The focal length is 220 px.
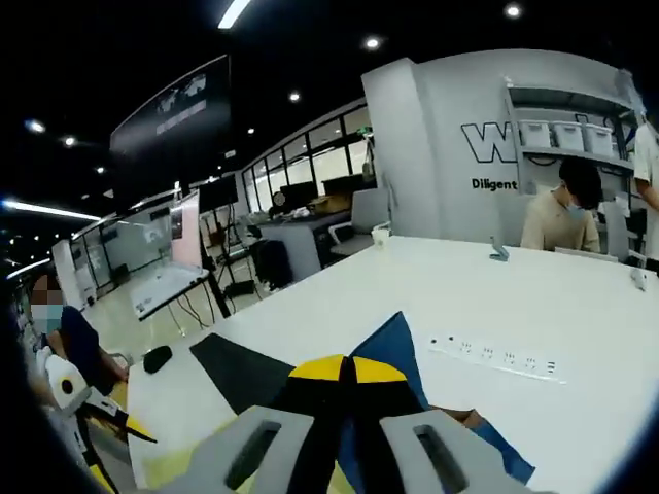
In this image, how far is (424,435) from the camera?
0.156ft

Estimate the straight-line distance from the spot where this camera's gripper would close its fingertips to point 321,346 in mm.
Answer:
303

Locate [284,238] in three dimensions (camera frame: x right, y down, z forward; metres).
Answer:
(-0.664, -0.228, 2.537)

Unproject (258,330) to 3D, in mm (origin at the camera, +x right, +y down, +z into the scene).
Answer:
(-197, 178, 481)

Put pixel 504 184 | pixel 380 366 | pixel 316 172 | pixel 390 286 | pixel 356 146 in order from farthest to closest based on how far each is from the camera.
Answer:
1. pixel 316 172
2. pixel 356 146
3. pixel 504 184
4. pixel 390 286
5. pixel 380 366

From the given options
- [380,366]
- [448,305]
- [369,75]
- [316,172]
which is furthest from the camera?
[316,172]

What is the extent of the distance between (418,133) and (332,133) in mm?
2184

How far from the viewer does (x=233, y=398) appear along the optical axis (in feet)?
0.92

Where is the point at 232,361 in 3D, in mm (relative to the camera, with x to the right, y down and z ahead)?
(-224, 217, 375)

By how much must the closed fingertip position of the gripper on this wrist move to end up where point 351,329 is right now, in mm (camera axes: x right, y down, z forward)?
(12, 95, 309)

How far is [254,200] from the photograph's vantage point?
5.43 meters

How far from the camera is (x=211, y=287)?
0.73 metres

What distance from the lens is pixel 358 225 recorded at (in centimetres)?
230.5

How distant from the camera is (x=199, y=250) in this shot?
539mm

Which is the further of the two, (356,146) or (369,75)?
(356,146)

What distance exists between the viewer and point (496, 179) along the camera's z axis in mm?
1809

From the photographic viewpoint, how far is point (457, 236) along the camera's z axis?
2.33 meters

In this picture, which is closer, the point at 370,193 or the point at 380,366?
the point at 380,366

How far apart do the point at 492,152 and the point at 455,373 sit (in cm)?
244.4

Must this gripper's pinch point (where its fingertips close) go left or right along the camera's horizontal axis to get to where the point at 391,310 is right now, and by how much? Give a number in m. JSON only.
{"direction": "right", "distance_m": 0.105}

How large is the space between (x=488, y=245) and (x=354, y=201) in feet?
5.74

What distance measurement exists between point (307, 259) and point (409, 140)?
1781 mm

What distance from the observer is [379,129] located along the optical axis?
7.571 feet

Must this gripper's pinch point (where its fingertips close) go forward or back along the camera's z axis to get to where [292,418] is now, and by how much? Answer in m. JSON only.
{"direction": "back", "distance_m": 0.075}

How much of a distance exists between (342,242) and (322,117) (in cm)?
289.4

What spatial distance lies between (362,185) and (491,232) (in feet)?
5.38

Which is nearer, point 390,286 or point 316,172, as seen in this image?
point 390,286
